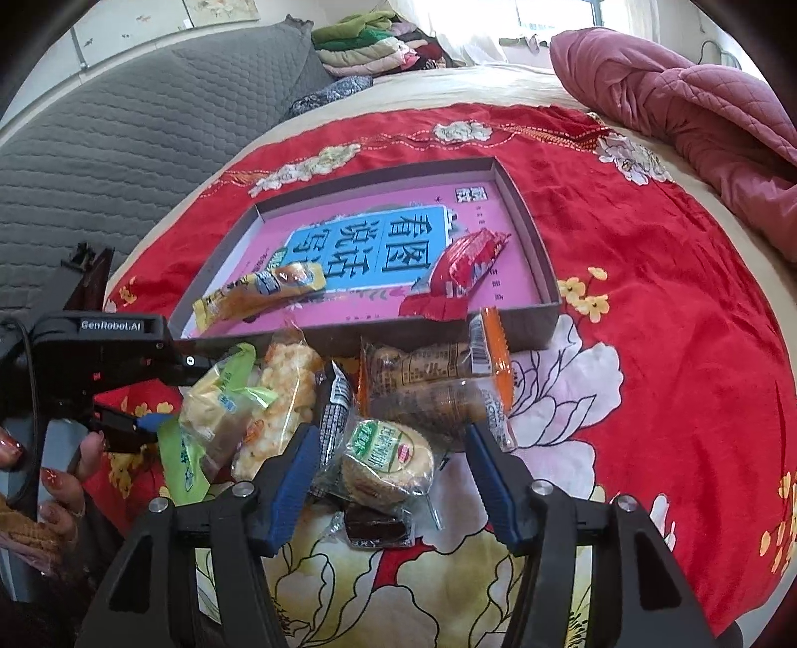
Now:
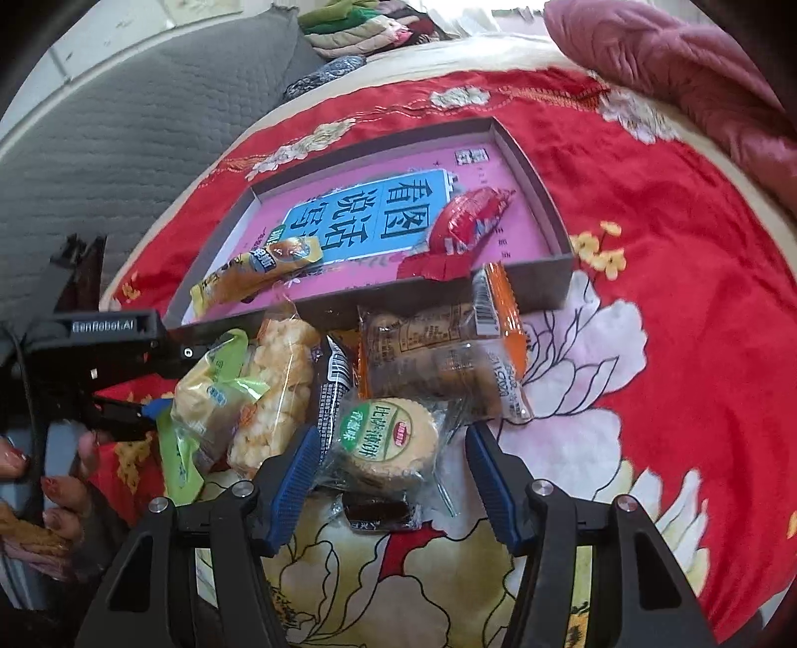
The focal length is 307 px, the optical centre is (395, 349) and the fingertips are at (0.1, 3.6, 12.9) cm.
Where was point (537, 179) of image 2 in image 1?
[531, 224]
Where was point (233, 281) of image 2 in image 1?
[237, 301]
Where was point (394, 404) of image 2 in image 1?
[397, 427]
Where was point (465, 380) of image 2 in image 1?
[459, 413]
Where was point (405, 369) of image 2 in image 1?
[406, 400]
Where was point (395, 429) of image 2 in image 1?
[399, 448]
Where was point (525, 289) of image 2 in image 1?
[514, 330]
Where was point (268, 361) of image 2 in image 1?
[275, 382]
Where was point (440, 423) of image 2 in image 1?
[435, 450]
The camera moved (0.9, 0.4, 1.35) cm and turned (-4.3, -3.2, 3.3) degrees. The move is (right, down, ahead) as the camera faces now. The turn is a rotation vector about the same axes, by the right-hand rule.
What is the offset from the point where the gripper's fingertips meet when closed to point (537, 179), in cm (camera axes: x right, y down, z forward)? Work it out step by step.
In image 1: (531, 224)
Lens distortion: too large to triangulate
Estimated depth ≈ 16.0 cm
Right of the camera ≈ 9.2 cm
Down from the camera ≈ -11.0 cm
From the fingertips = (right, down, depth) - fingertips = (9.2, -11.0, 16.0) - (0.1, 3.6, 12.9) = (9.1, -14.6, 3.1) cm
Between the fingers? no
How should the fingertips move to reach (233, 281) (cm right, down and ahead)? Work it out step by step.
In image 1: (237, 301)
Lens distortion: too large to triangulate
Estimated depth ≈ 21.1 cm
Right of the camera ≈ -12.6 cm
Down from the camera ≈ -5.2 cm
From the fingertips = (right, down, depth) - fingertips = (-12.6, -5.2, 21.1) - (0.1, 3.6, 12.9) = (-12.7, -8.8, 8.2) cm
Between the fingers? no
